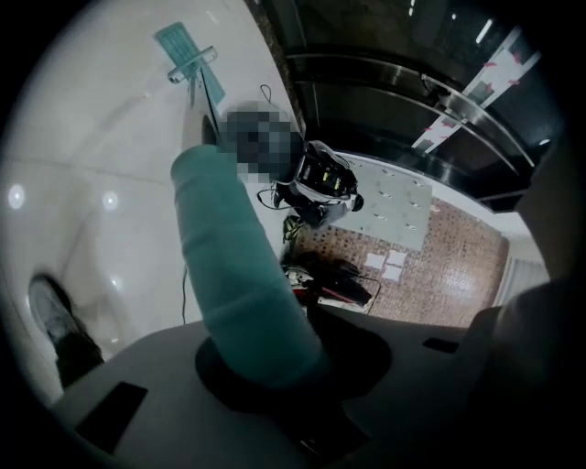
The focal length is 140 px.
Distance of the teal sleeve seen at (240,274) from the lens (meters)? It's roughly 0.07 m from the lens.
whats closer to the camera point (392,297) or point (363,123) Looks like point (363,123).
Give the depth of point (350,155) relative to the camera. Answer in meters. That's 1.46 m.
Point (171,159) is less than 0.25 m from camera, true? nope
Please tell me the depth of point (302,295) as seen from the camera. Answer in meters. Roughly 1.76 m from the viewpoint.
